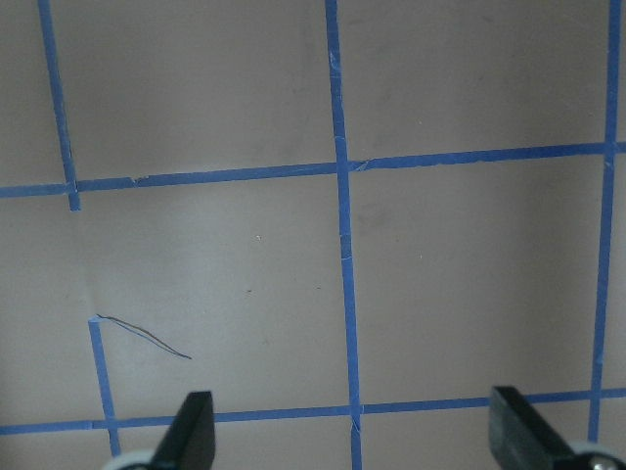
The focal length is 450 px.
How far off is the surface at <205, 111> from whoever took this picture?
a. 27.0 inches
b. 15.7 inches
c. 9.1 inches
b
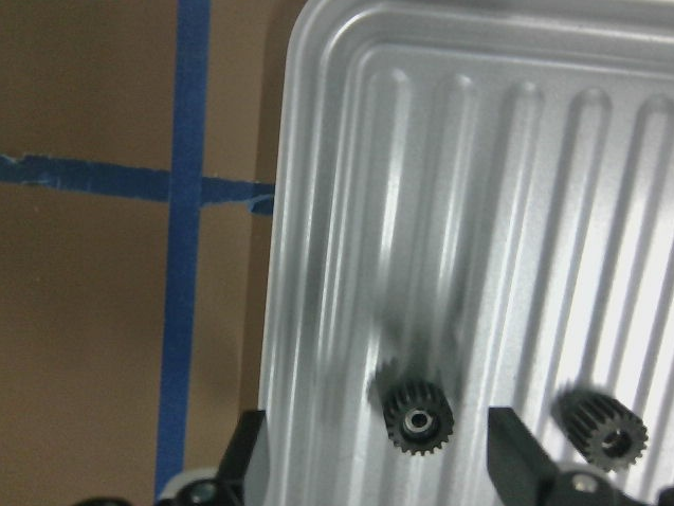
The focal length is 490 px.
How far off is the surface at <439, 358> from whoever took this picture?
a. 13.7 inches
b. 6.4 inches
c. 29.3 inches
b
